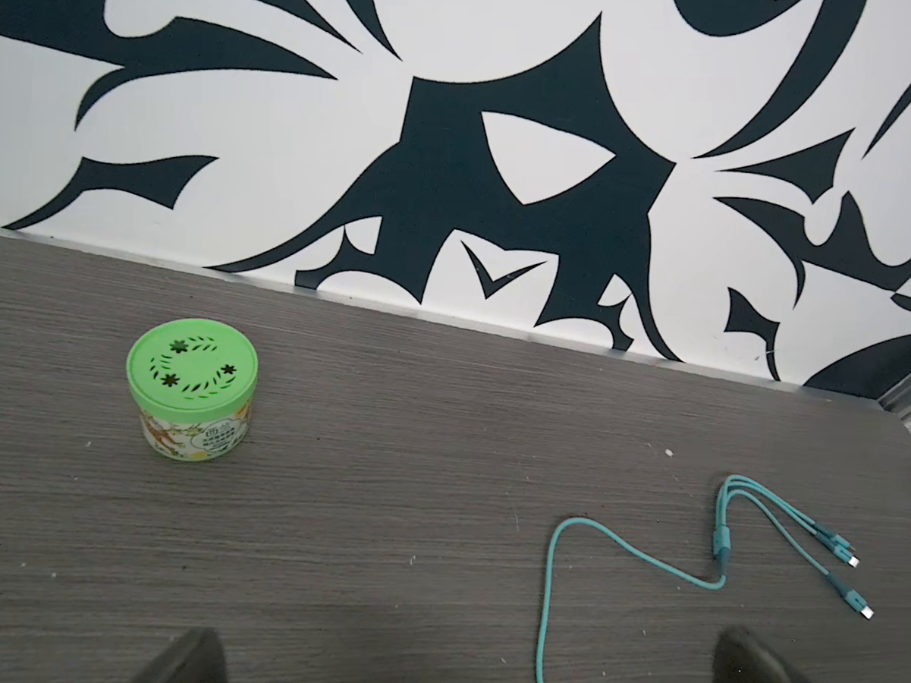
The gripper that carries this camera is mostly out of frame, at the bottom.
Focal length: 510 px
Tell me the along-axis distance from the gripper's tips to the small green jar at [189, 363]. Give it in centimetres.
Approximately 20.3 centimetres.
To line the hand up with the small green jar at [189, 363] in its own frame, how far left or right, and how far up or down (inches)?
Move 6.1 inches to the left and 1.6 inches down.
